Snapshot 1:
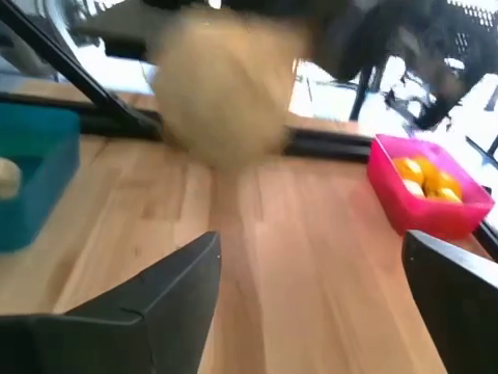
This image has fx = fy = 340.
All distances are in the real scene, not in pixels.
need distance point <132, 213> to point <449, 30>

~0.357 meters

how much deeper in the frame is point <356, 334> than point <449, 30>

~0.145 meters

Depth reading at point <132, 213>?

~0.405 meters

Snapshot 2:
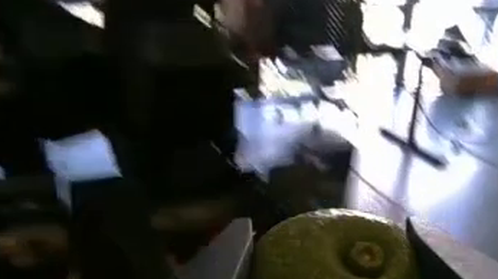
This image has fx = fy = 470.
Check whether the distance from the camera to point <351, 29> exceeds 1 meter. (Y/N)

Y

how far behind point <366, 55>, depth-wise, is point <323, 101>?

~1.361 meters

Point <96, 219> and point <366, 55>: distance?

~2.685 meters

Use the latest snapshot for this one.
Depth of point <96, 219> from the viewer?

~0.191 meters

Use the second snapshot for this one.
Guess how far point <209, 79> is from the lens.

~0.218 meters

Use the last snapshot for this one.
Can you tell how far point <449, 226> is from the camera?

~2.402 meters

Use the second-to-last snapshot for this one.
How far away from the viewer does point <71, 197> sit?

~0.416 meters

